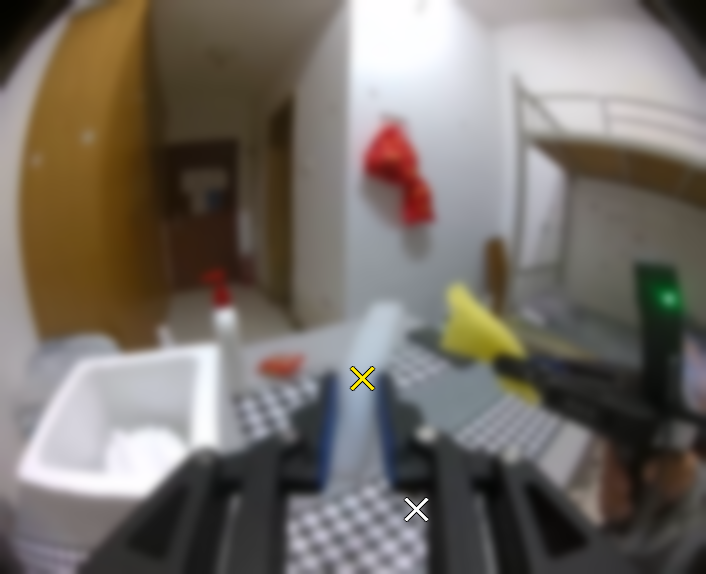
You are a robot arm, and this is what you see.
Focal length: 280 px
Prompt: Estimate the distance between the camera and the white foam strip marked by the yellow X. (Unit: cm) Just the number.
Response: 12.4

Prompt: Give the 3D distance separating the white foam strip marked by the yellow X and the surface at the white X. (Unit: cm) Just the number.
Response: 22.1

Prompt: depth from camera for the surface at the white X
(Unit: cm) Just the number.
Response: 21.9

